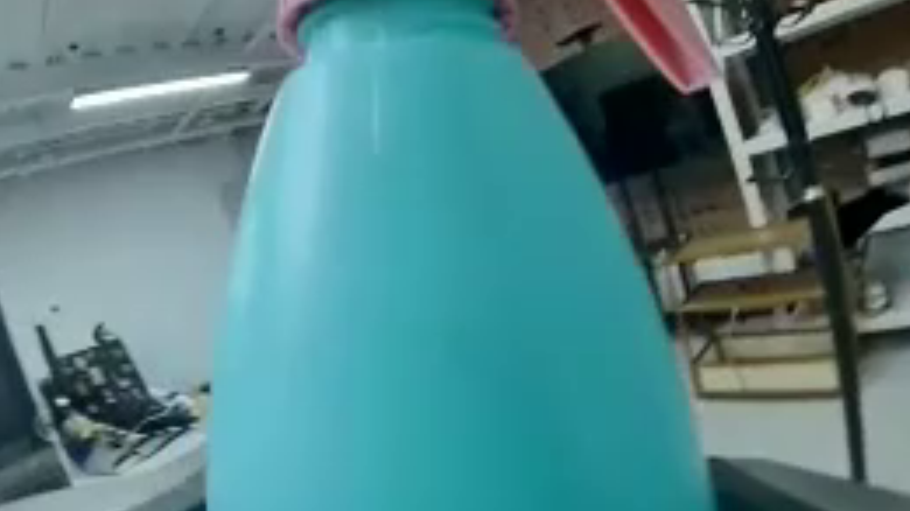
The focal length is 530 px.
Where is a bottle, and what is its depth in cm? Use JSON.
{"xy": [460, 498], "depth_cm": 6.5}
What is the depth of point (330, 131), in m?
0.088
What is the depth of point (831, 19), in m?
2.095
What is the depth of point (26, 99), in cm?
292.3
